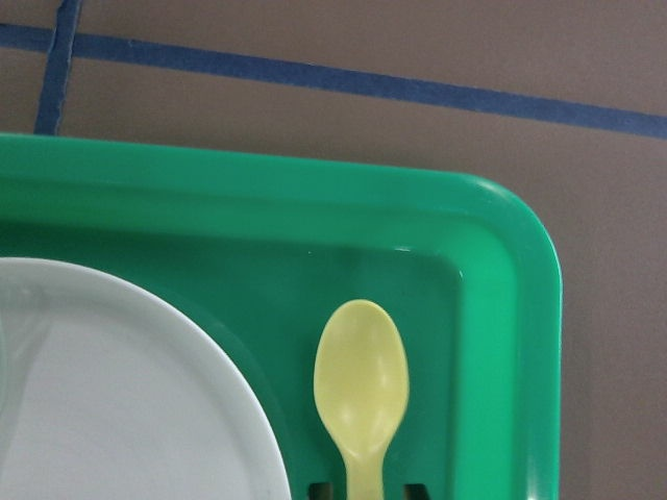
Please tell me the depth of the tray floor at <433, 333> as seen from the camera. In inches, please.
around 7.4 in

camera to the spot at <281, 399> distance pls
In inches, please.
around 7.2 in

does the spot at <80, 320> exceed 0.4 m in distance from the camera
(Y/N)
N

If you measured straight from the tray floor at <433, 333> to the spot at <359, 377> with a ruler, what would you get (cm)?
around 3.8 cm

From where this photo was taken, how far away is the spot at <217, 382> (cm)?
around 16.9 cm

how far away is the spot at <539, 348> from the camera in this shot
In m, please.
around 0.163 m

